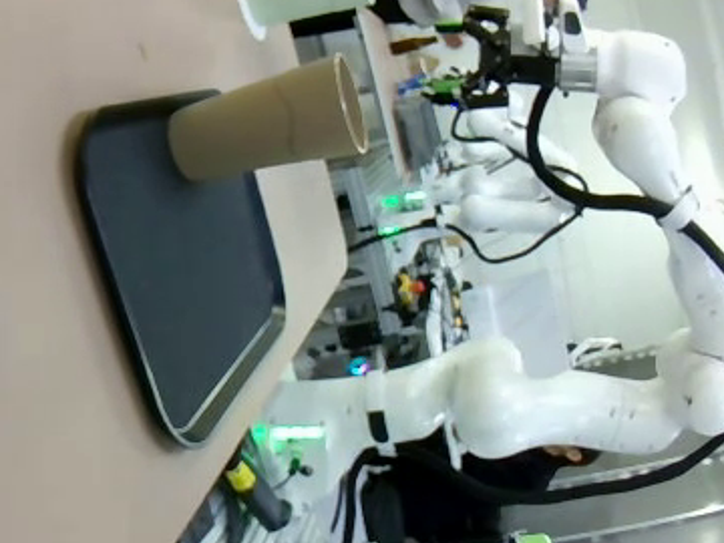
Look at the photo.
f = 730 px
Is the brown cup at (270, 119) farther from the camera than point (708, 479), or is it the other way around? point (708, 479)
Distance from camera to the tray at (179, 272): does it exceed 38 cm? yes
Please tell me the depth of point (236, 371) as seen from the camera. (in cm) 65.6 cm
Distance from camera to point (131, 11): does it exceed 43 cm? yes
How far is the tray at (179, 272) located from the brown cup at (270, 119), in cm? 14.5 cm
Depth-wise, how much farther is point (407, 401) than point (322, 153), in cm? 45.6 cm
